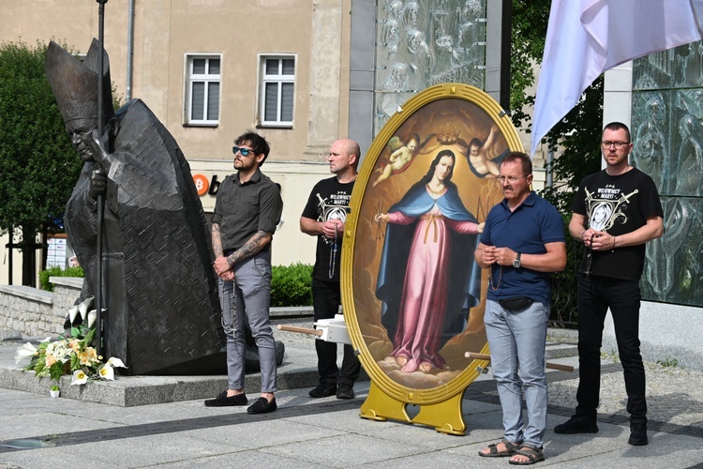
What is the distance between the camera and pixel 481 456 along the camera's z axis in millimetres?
6723

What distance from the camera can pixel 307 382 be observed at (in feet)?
31.8

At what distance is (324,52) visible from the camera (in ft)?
95.6

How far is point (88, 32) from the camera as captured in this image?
3095 centimetres

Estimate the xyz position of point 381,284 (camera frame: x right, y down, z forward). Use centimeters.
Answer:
(21, 34, 809)

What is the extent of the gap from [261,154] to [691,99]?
18.7ft

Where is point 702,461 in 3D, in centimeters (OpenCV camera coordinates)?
(199, 129, 667)

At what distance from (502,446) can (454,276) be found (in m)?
1.33

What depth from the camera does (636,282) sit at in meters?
7.30

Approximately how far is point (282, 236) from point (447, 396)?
2224cm

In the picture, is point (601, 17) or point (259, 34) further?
point (259, 34)

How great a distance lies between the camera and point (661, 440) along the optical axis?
7.41 meters

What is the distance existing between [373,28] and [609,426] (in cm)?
547

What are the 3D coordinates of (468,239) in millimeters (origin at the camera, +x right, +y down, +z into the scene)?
(750, 33, 7582)

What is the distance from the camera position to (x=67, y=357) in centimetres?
875

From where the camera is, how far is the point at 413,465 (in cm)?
642

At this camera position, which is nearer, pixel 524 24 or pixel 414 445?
pixel 414 445

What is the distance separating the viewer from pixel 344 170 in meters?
8.88

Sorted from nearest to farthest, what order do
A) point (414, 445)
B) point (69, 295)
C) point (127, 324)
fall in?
point (414, 445)
point (127, 324)
point (69, 295)

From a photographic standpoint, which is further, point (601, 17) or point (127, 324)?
point (127, 324)

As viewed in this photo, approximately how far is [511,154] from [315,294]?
2786 millimetres

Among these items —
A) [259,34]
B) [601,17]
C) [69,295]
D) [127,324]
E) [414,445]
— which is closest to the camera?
[601,17]

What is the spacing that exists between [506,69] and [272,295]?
30.8ft
